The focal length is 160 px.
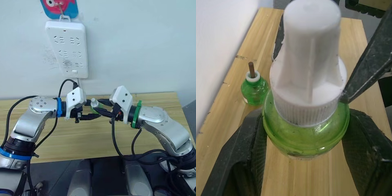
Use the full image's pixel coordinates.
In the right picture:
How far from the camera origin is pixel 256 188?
65 mm

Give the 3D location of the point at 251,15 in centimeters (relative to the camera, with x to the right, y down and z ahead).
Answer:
(-10.6, -20.5, 39.8)

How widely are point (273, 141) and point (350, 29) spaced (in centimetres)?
41.8

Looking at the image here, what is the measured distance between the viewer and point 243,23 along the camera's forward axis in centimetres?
35.6

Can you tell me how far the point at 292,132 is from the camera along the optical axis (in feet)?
0.23

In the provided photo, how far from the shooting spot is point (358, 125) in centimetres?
7.0

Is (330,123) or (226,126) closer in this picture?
(330,123)

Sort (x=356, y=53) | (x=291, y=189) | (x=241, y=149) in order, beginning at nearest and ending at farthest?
(x=241, y=149) → (x=291, y=189) → (x=356, y=53)

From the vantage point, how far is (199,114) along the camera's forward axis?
0.762ft

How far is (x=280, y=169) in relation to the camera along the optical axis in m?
0.20

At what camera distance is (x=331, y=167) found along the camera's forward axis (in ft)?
0.70

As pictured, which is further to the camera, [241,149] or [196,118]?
[196,118]

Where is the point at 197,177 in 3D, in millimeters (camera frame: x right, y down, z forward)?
(-117, 96, 193)

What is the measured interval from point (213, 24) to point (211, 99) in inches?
4.61

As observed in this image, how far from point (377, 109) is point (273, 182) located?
200mm

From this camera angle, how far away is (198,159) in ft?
0.67

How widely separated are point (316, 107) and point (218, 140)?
0.21 metres
